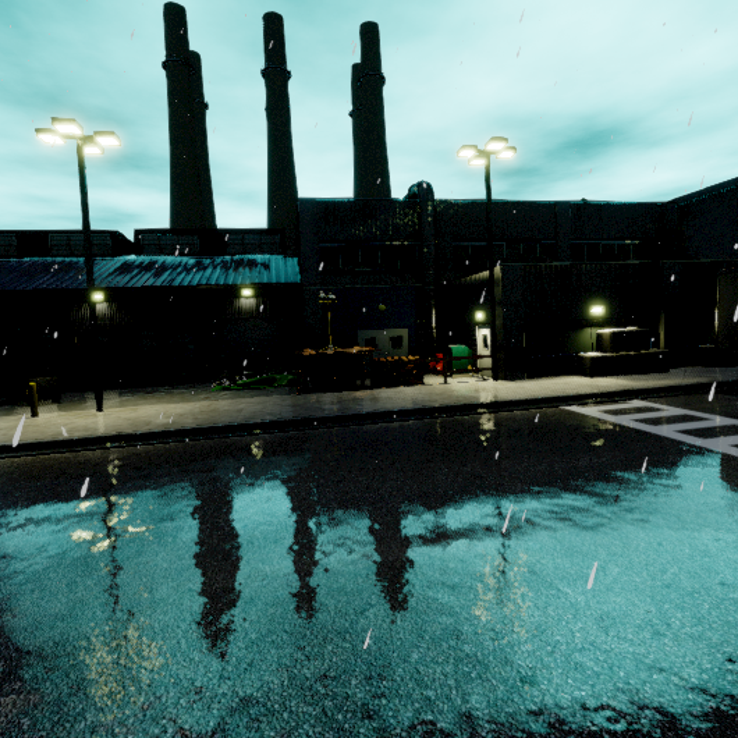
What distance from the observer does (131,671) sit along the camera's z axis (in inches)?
159

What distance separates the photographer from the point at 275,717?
3461mm

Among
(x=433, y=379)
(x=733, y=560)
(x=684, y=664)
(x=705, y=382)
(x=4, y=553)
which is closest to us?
(x=684, y=664)

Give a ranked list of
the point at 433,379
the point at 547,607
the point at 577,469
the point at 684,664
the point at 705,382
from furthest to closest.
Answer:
the point at 433,379 > the point at 705,382 > the point at 577,469 > the point at 547,607 > the point at 684,664

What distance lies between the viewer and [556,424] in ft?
39.3

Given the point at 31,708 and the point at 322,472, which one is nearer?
the point at 31,708

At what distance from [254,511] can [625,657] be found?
532cm

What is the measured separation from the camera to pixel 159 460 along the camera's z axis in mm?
10682

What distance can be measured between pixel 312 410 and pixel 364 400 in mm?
2175

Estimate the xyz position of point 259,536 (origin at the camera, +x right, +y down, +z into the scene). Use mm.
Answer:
(-1511, 2323, 6420)

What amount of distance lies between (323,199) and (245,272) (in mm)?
6973

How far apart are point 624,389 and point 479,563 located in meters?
12.6

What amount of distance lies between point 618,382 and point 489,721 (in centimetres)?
1652

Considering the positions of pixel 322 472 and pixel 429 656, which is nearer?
pixel 429 656

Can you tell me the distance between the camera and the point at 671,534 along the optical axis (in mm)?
5730

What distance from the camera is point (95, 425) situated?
14043mm

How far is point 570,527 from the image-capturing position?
6098 mm

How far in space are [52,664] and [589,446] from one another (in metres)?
9.53

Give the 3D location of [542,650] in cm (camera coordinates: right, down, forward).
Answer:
(150, 241, 391)

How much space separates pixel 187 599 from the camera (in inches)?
198

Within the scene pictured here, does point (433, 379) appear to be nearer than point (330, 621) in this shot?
No

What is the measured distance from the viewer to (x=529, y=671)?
3.70 meters

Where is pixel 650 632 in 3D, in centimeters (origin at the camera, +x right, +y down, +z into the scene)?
(253, 234, 402)
